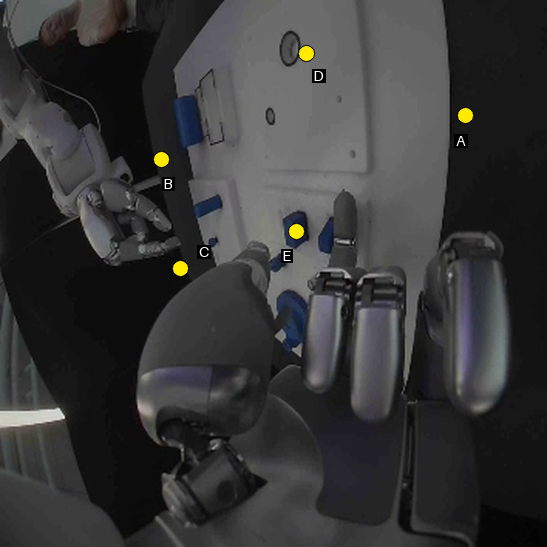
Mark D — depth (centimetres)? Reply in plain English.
It's 11.0 cm away.
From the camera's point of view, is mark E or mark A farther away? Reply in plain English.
Mark E is further.
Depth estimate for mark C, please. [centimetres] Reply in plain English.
It's roughly 123.7 cm from the lens.
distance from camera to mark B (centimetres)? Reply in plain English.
Maybe 51.5 cm.
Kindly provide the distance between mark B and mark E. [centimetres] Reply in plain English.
Approximately 53.4 cm.
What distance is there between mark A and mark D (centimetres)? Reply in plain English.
I get 10.7 cm.
